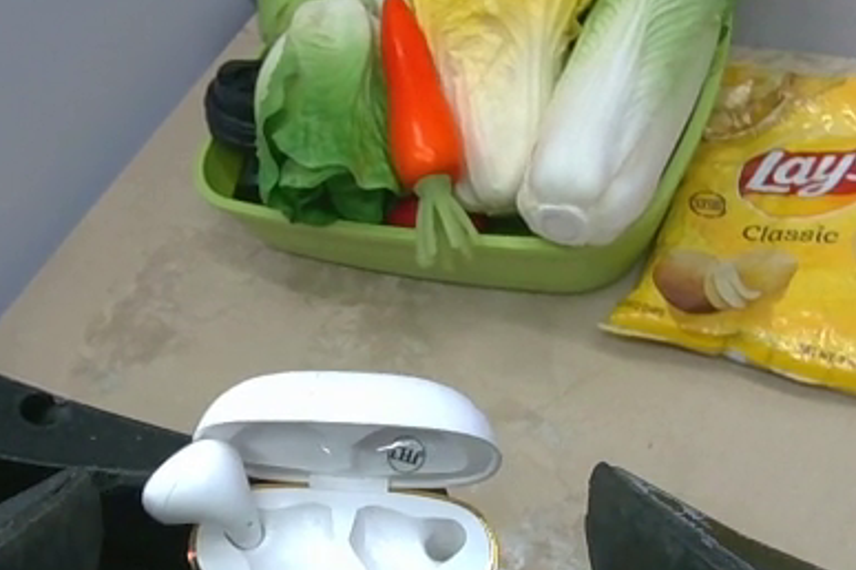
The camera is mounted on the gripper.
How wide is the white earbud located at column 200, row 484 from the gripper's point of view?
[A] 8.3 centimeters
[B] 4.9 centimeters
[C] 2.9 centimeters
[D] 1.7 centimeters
[D] 1.7 centimeters

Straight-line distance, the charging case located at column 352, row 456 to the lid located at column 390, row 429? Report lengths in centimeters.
1.1 centimeters

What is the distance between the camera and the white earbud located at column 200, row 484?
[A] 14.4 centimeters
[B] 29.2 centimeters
[A] 14.4 centimeters

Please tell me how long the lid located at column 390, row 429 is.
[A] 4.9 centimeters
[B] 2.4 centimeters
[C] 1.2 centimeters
[A] 4.9 centimeters

